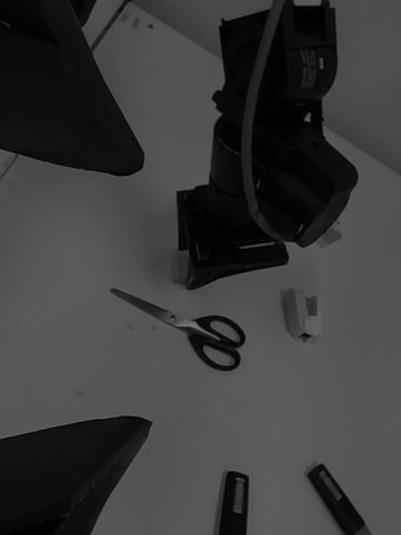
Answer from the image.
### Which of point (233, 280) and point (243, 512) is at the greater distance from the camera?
point (233, 280)

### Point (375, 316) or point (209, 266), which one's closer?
point (209, 266)

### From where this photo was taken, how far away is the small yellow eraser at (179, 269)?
22.0 inches

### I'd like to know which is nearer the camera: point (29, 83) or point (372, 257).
point (29, 83)

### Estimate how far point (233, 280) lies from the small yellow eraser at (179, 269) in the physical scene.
3.2 inches

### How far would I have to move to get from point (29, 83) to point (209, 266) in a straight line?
15.8 inches

